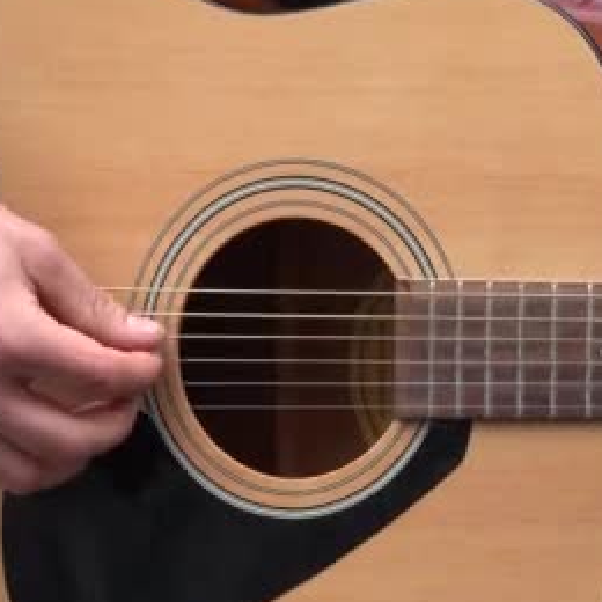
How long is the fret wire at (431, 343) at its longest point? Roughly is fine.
0.06 meters
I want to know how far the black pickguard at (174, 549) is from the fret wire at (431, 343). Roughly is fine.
0.14 meters
